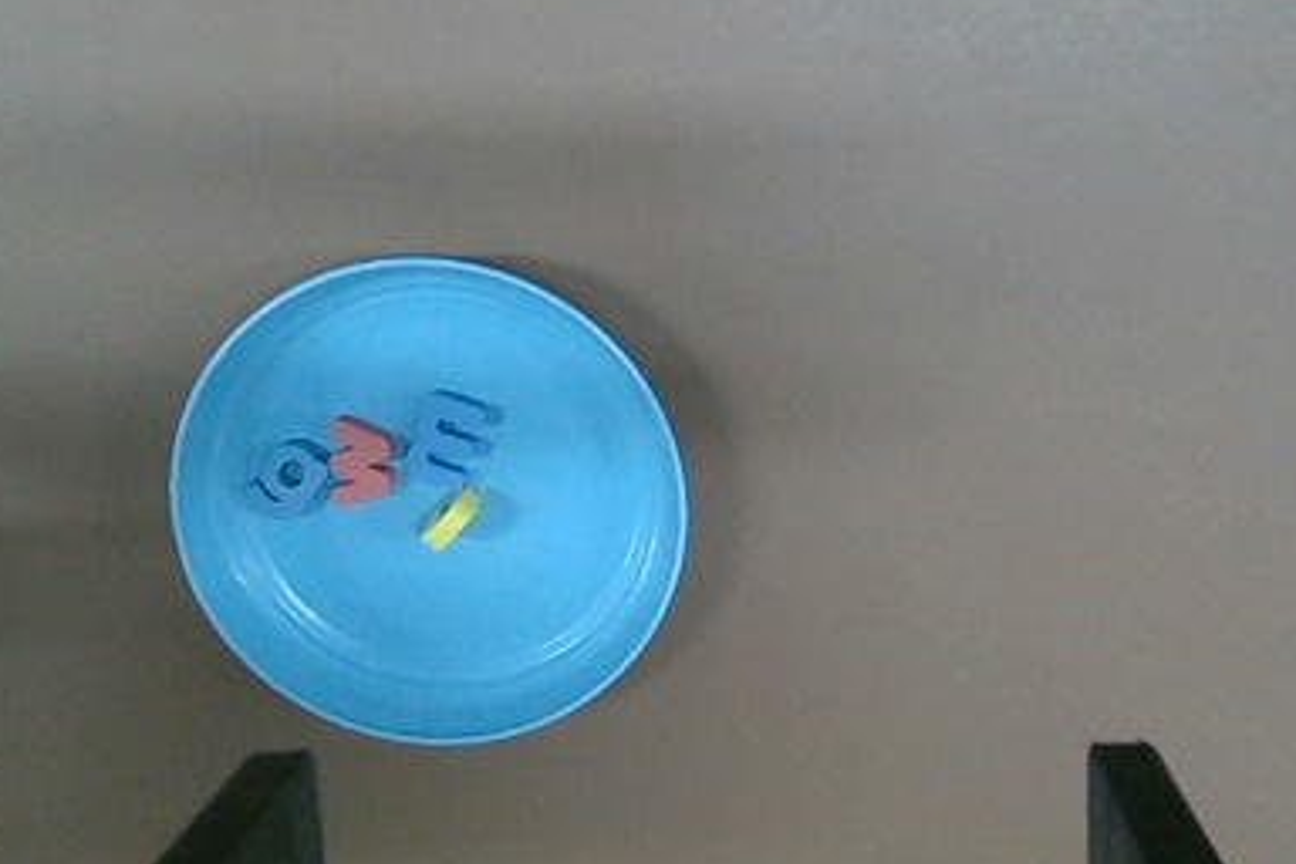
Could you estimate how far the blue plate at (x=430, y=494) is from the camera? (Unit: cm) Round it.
Around 52 centimeters
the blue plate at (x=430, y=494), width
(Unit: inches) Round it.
Around 8 inches
